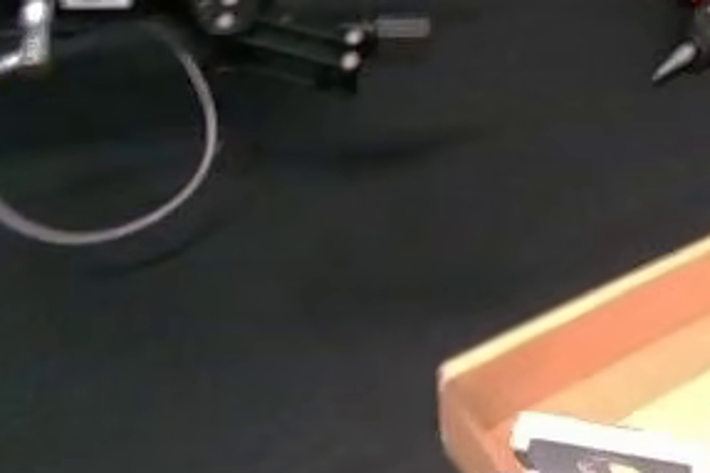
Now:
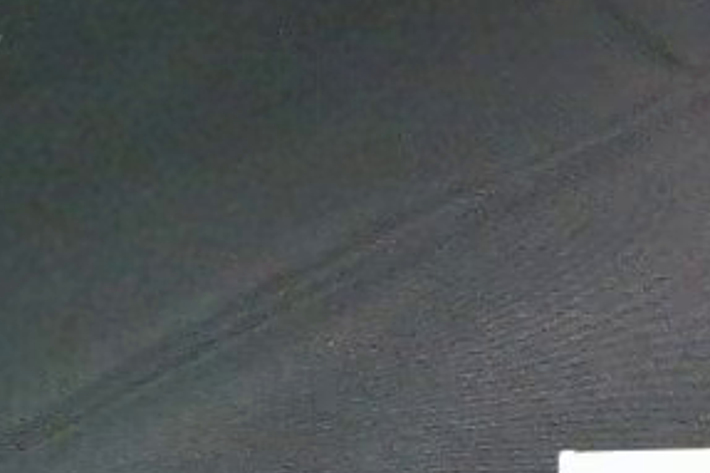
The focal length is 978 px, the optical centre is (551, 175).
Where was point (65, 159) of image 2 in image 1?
out of view
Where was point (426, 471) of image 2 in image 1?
out of view
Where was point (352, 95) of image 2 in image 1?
[107, 436]
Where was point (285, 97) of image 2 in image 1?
[45, 430]
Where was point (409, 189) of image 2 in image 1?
out of view
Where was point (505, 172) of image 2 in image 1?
out of view
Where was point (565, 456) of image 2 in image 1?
out of view
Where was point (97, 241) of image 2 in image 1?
out of view
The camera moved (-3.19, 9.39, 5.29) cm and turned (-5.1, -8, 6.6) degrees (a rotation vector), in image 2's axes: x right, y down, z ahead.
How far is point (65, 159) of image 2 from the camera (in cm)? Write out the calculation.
Same point in image 1: out of view, so can't triangulate
Depth ≈ 28.5 cm
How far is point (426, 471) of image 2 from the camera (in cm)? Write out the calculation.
Same point in image 1: out of view, so can't triangulate
Depth ≈ 21.0 cm
